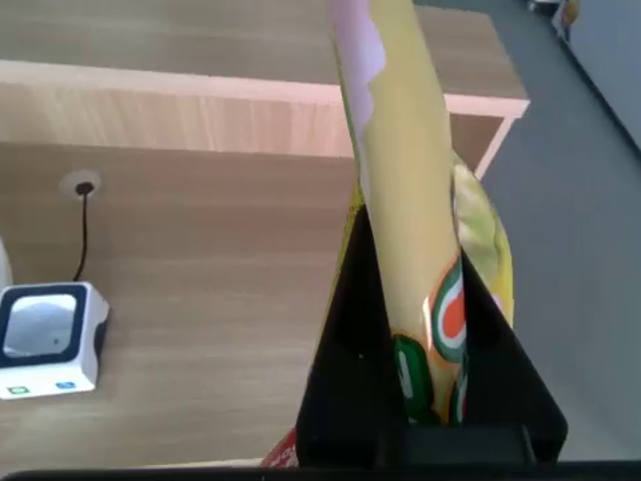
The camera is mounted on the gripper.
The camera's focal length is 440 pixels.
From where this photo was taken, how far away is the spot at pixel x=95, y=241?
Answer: 637 mm
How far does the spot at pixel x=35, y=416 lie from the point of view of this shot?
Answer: 512 mm
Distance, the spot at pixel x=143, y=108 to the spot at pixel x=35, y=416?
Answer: 419 mm
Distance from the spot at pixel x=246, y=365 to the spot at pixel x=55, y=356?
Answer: 207 mm
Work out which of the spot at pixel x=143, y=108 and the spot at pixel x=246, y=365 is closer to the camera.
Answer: the spot at pixel x=246, y=365
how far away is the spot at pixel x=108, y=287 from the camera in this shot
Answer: 604 mm
